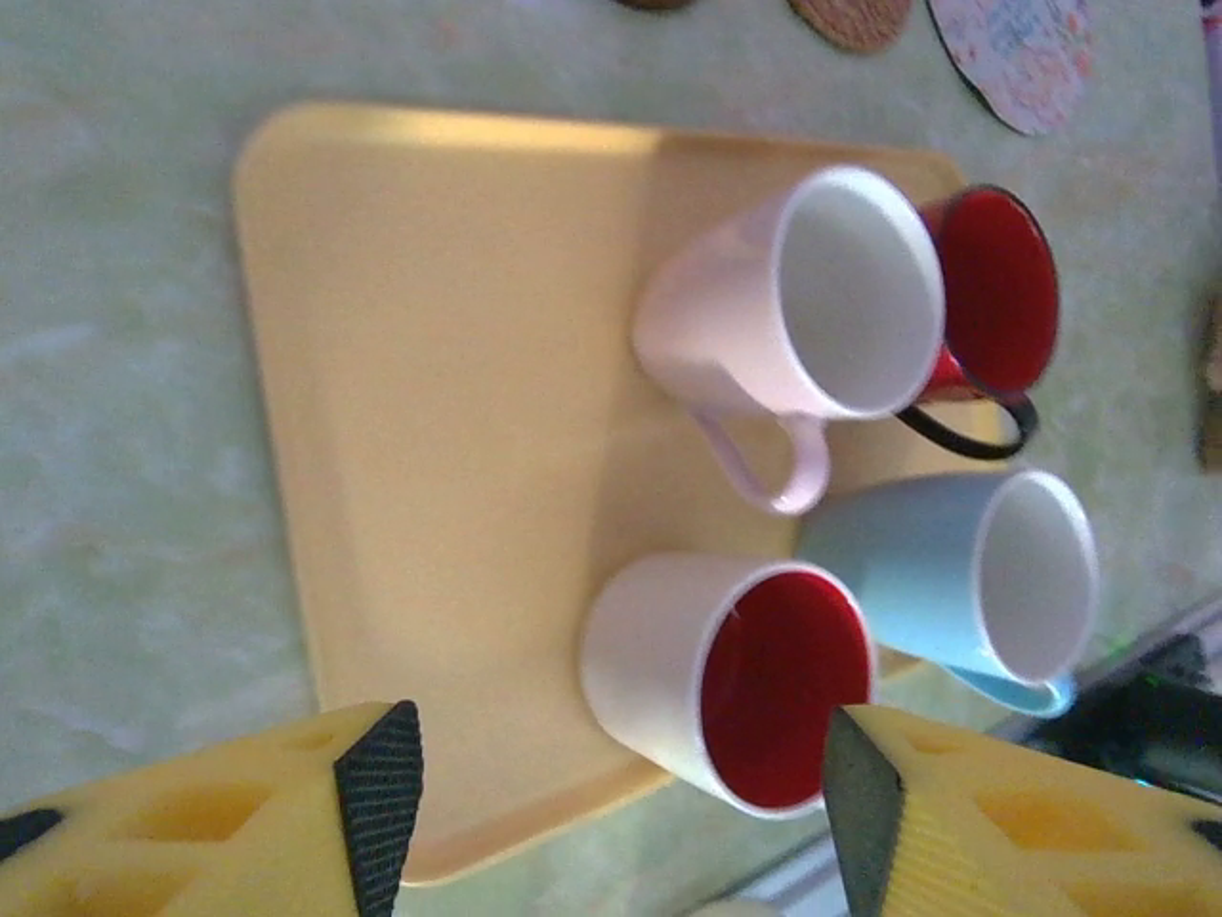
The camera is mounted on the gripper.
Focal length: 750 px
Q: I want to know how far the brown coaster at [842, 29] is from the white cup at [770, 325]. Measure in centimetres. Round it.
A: Just about 25 cm.
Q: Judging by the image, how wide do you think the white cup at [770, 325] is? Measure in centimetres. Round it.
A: About 11 cm.
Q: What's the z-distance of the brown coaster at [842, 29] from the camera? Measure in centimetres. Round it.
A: The brown coaster at [842, 29] sits about 39 cm away.
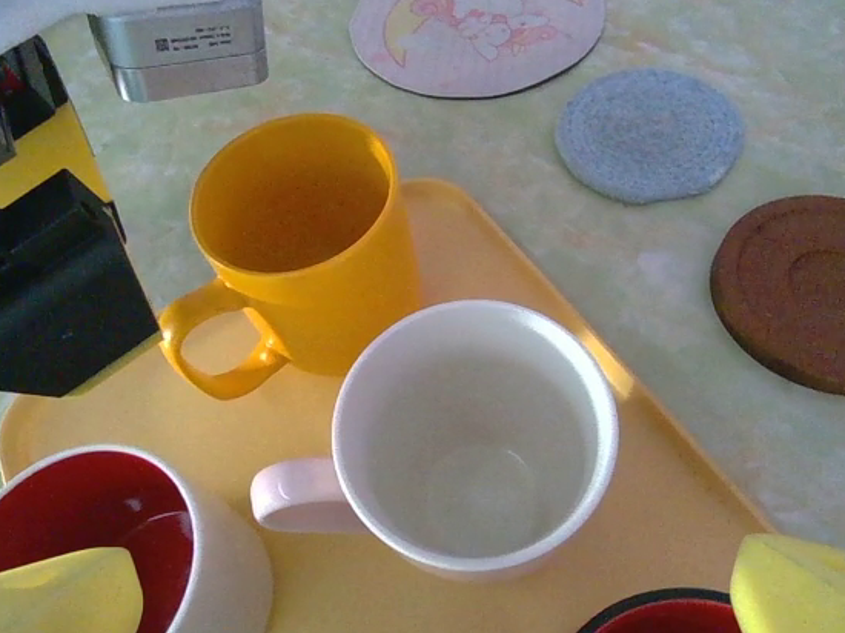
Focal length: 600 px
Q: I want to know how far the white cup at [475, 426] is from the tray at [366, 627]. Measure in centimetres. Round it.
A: Just about 9 cm.
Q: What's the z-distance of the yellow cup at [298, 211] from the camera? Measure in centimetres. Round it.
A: The yellow cup at [298, 211] sits about 29 cm away.
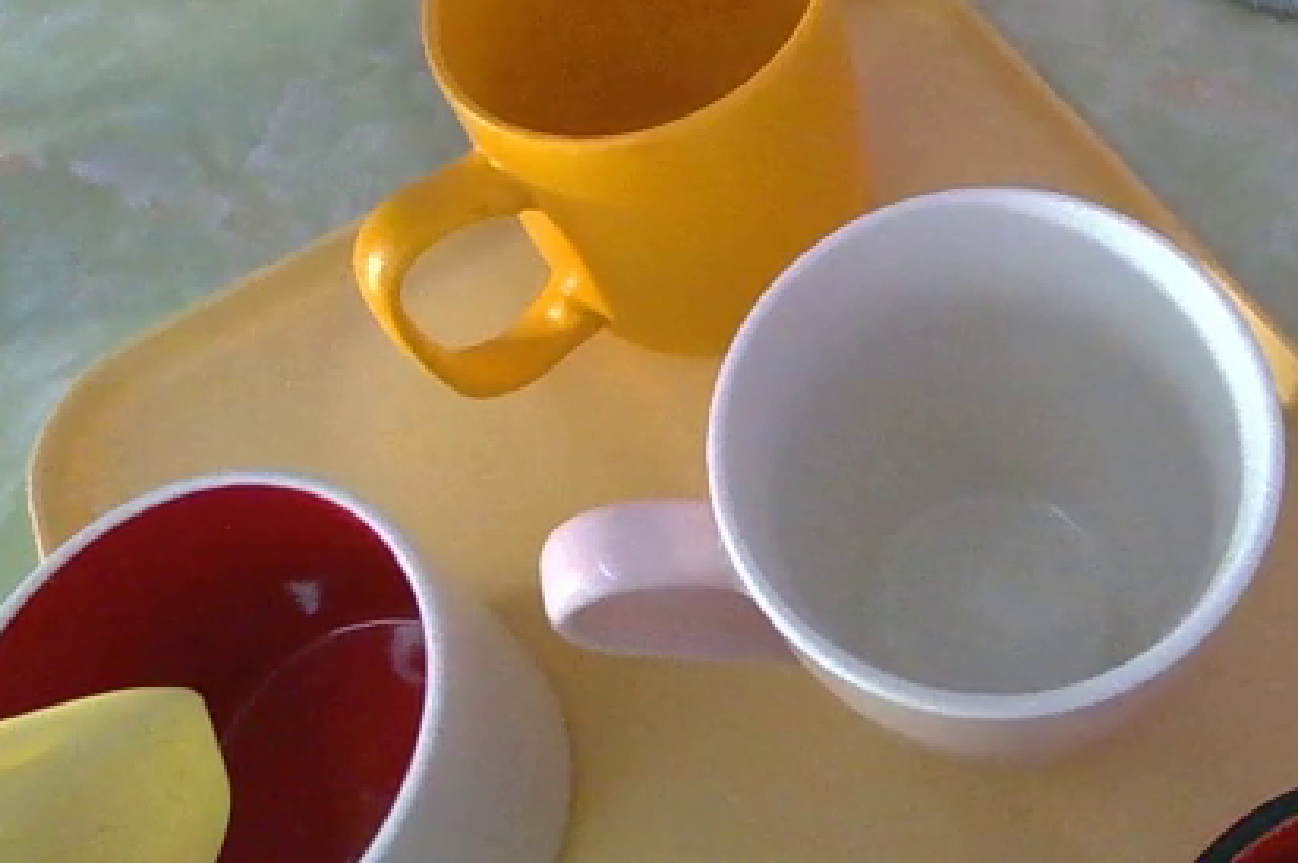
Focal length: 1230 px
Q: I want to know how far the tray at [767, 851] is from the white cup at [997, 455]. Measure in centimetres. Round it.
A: Just about 9 cm.
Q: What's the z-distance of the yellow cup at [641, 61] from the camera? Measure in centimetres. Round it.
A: The yellow cup at [641, 61] sits about 31 cm away.
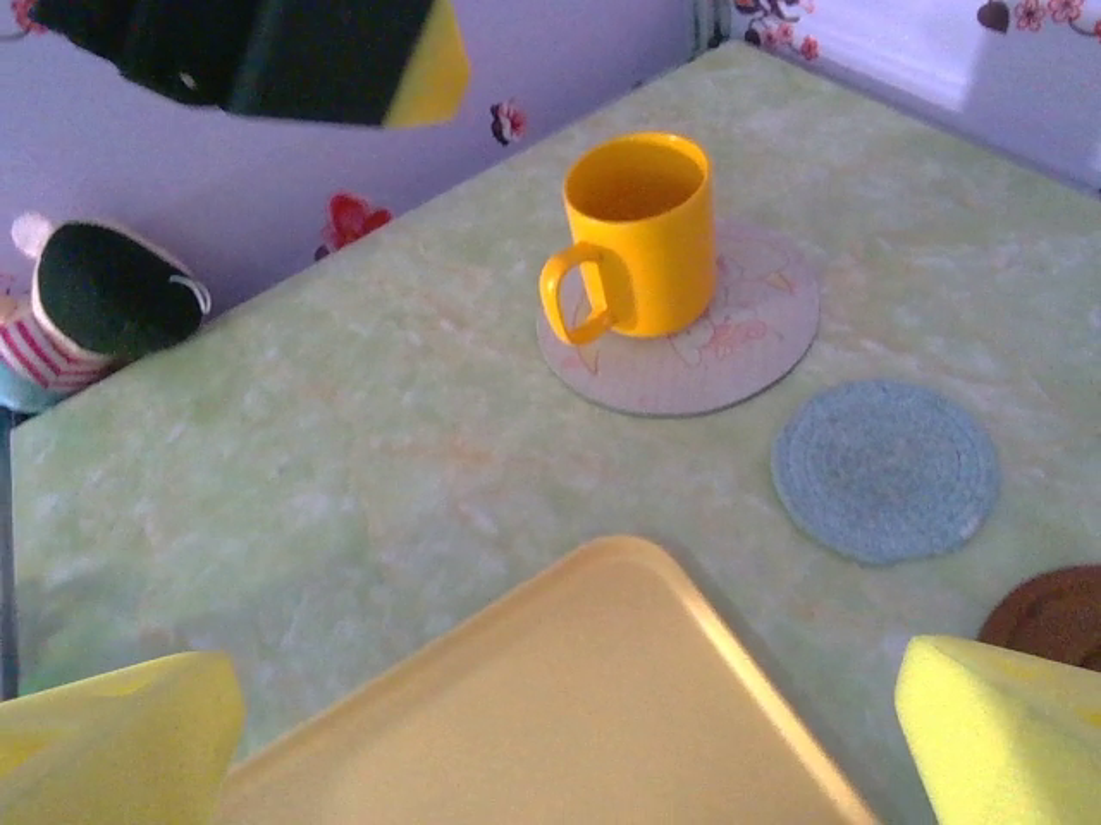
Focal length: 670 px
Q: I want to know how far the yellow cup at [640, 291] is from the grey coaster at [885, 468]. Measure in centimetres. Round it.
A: Just about 16 cm.
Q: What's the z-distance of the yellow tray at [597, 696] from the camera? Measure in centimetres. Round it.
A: The yellow tray at [597, 696] sits about 30 cm away.
